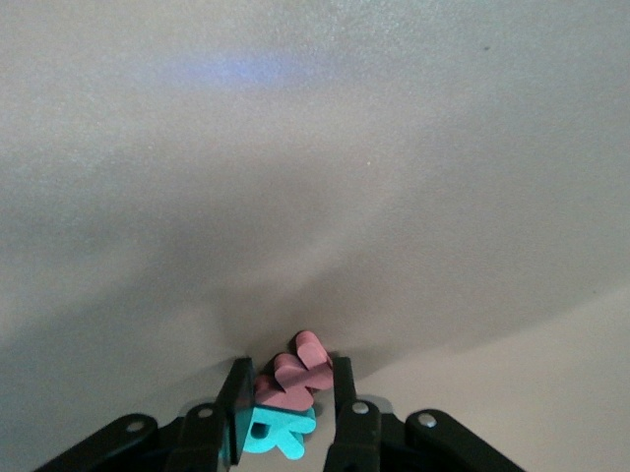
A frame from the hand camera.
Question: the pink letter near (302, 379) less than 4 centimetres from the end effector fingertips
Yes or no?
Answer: Yes.

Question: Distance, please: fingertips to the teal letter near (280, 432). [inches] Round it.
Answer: 1 inch.

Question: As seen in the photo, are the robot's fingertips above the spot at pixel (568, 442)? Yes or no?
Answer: Yes.

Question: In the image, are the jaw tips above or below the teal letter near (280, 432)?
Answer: In the image, the jaw tips are above the teal letter near (280, 432).

